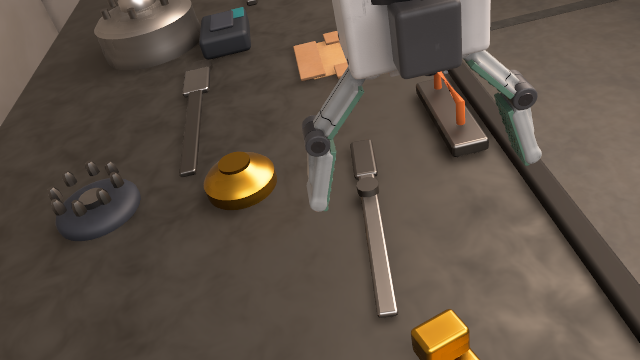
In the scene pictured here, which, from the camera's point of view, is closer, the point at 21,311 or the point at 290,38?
the point at 21,311

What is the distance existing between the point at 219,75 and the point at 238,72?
38 mm

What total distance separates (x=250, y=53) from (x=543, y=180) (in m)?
0.66

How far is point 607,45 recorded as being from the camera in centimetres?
230.2

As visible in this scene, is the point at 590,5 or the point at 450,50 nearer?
the point at 450,50

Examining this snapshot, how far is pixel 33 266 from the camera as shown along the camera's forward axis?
2.287ft

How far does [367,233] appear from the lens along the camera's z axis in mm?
618

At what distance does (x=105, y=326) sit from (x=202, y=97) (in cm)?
48.0

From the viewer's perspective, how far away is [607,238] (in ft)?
4.99

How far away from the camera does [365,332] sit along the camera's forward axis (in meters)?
0.53

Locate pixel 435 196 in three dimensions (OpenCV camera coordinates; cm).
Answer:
(14.2, 2.0, 65.5)

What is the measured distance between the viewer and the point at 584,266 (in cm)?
53.6

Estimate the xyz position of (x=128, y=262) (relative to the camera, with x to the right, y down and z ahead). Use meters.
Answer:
(-0.240, 0.104, 0.668)

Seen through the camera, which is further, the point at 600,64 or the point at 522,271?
the point at 600,64

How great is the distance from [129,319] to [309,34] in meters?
0.70

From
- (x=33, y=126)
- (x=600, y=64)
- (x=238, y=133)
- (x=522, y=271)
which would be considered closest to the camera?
(x=522, y=271)

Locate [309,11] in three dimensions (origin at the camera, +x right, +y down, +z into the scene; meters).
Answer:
(-0.023, -0.374, 1.183)

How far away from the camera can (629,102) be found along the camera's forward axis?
1974 millimetres

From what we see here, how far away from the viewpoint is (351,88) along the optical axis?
313 mm

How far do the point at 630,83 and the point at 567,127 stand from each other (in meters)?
0.38

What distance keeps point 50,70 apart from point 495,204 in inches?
40.90

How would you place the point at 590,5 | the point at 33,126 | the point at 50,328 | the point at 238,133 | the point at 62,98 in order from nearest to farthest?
the point at 50,328, the point at 238,133, the point at 33,126, the point at 62,98, the point at 590,5

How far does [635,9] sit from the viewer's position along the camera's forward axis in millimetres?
2495
